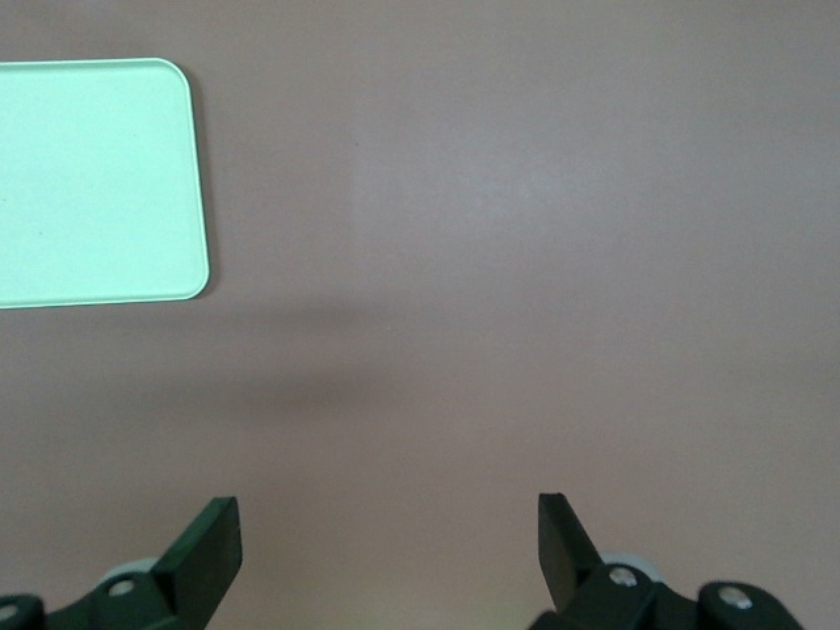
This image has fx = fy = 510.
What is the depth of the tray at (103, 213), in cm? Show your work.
Physical span: about 27.0 cm
Edge pixels: (97, 60), (104, 303)
Span in pixels = sqrt((104 - 97)^2 + (303 - 60)^2) = 243 px
Depth = focal length * physical span / span in pixels = 510 * 27.0 / 243 = 56.7 cm
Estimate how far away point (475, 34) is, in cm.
56.4
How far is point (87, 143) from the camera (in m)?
0.567
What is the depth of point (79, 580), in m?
0.654
